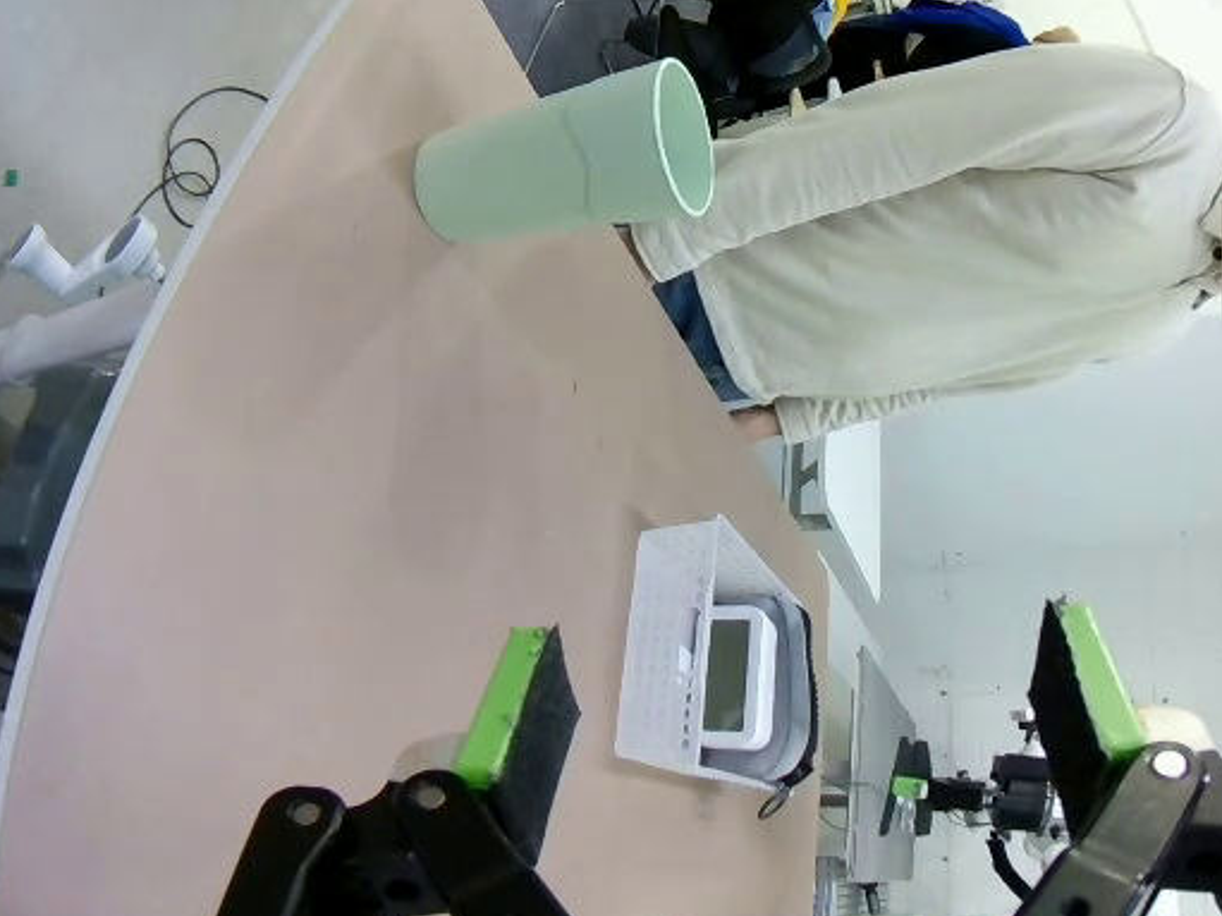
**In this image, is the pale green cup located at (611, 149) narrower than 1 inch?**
No

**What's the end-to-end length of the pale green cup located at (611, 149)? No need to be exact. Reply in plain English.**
End to end, the pale green cup located at (611, 149) spans about 7 inches.

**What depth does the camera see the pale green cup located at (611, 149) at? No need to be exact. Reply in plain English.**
The range from the camera to the pale green cup located at (611, 149) is 17 inches.

